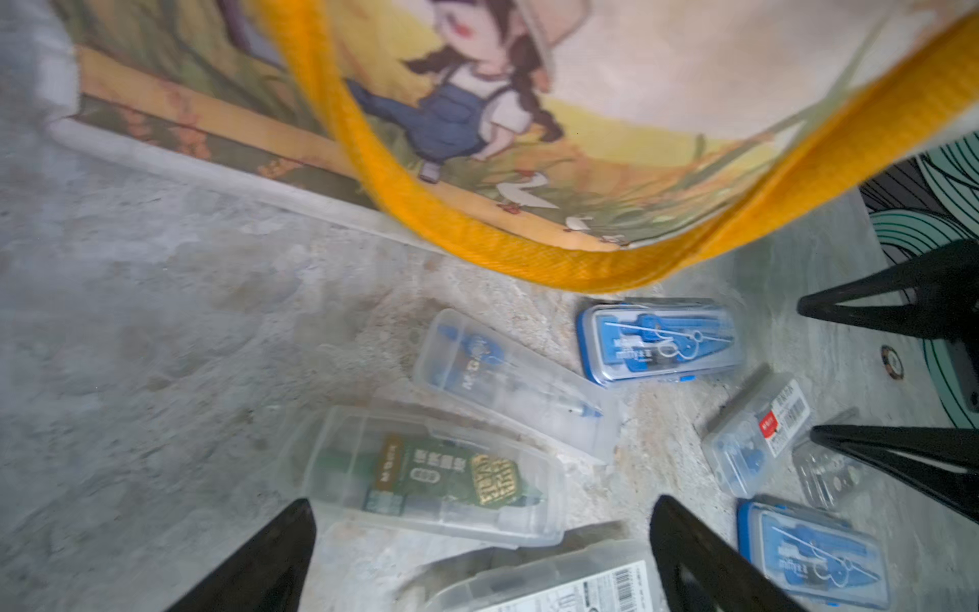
1. How far are the tips of the gripper jaws from the blue case seen at (824, 562)?
32.6 centimeters
2. Work out how much the end effector should move sideways and vertically to point at the canvas bag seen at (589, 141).
3.9 centimeters right, 8.4 centimeters up
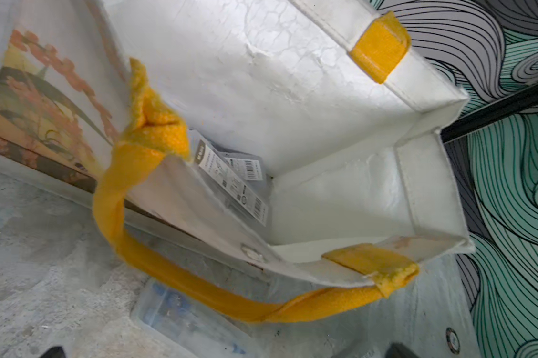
3. How far are the tips of the gripper jaws from the yellow handle strap seen at (154, 137)?
6.6 centimeters
